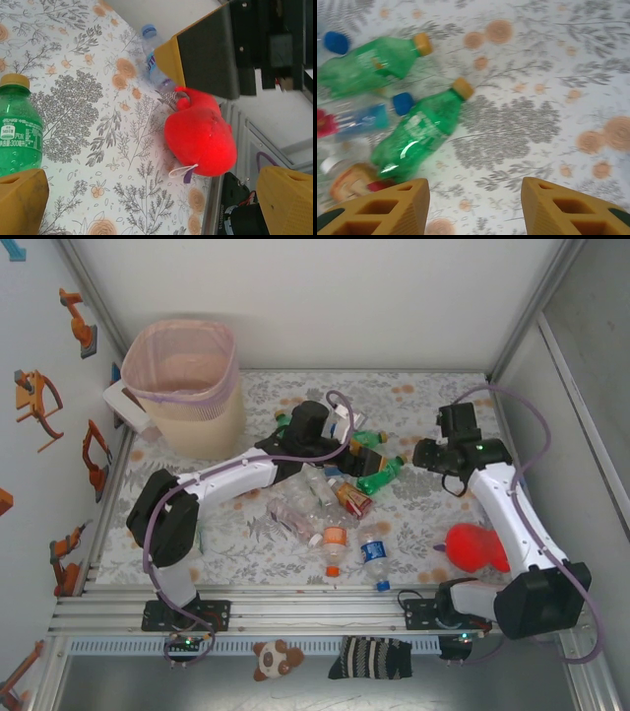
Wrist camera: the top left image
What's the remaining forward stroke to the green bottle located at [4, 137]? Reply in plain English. Looking down the gripper's axis, the fingertips are behind the green bottle located at [4, 137] by 0.10 m.
